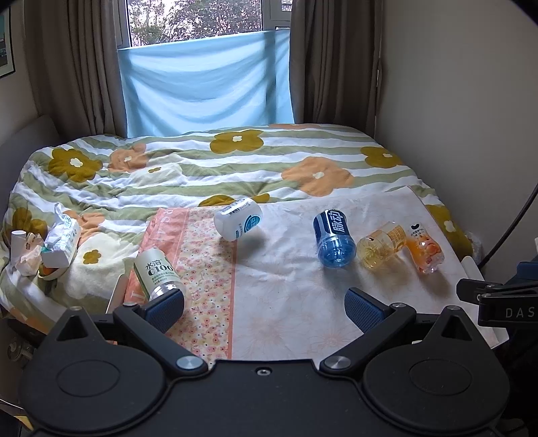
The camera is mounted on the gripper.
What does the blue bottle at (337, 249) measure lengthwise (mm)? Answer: about 100 millimetres
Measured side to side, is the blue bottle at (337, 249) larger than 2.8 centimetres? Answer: yes
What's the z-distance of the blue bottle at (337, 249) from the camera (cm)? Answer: about 38.5 centimetres
